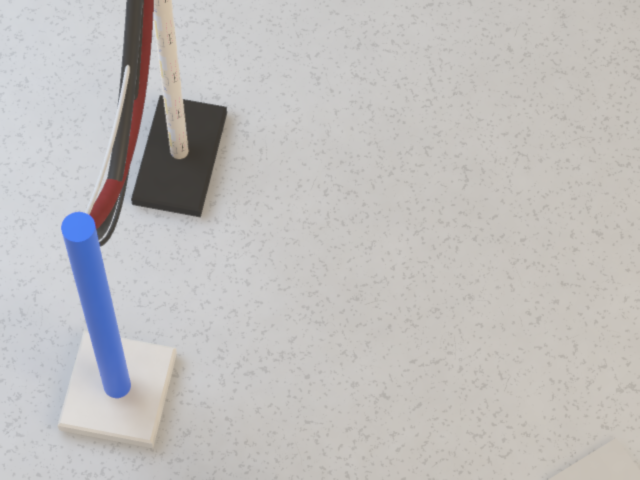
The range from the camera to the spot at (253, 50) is 1.55 metres.
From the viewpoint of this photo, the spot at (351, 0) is 1.57 metres away.
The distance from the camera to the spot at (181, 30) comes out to 1.56 metres.
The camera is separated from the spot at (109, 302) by 1.23 metres.
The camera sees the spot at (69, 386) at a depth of 1.39 metres.
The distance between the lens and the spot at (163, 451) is 1.38 metres.
